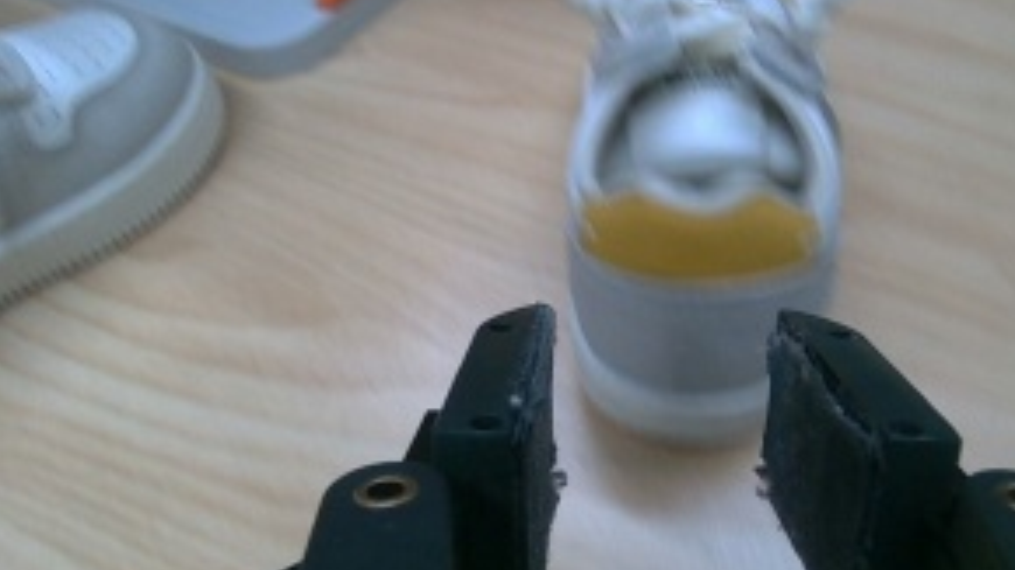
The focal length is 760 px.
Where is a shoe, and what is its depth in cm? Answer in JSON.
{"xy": [708, 180], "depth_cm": 14.8}
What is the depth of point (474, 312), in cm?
20.7
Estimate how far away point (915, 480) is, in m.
0.073
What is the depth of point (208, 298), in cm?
21.0
